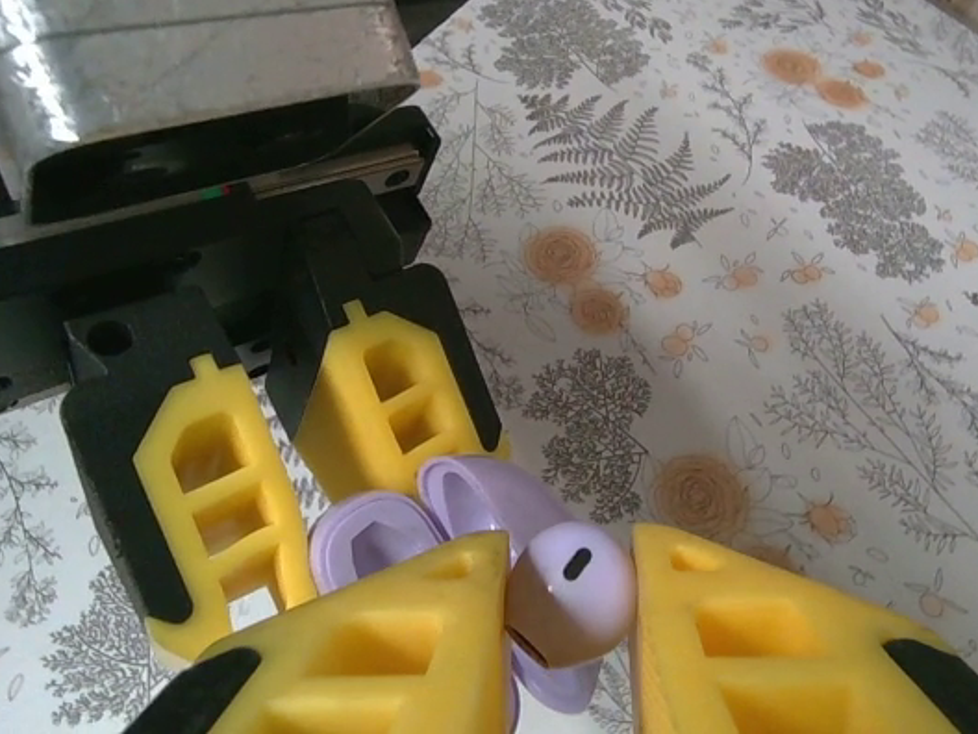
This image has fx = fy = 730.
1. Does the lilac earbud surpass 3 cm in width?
No.
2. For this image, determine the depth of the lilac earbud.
Maybe 8.2 cm.
